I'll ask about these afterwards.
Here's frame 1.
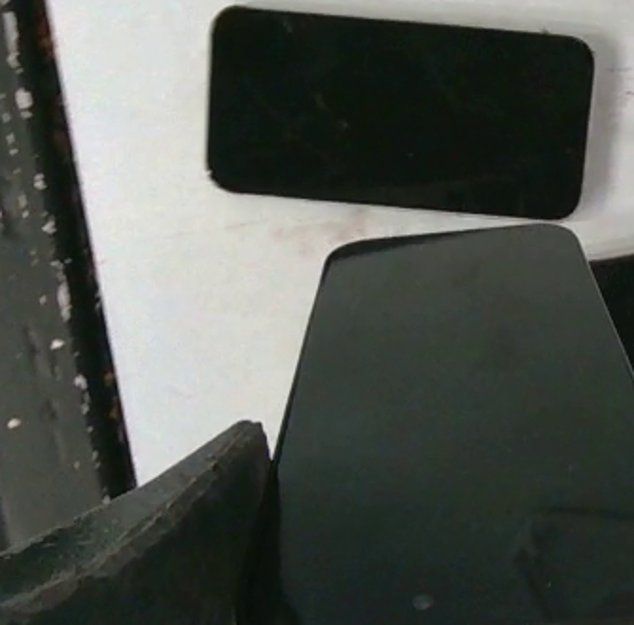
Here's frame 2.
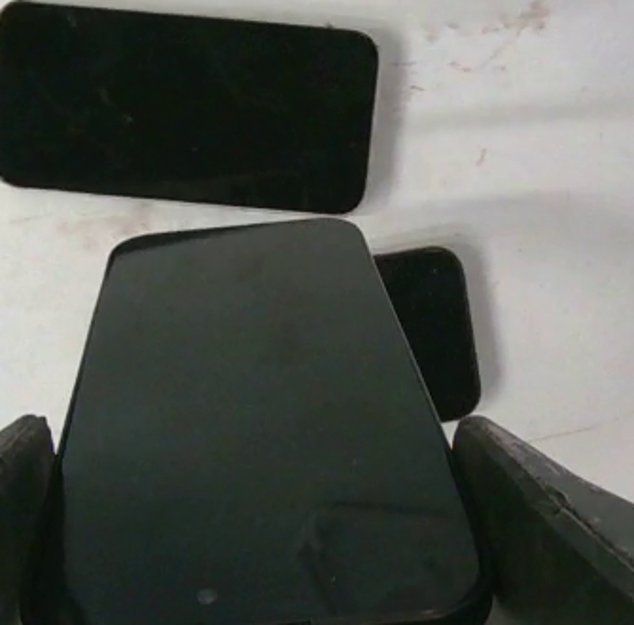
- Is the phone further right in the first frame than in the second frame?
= yes
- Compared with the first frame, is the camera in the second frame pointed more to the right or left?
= right
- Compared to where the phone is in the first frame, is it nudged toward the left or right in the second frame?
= left
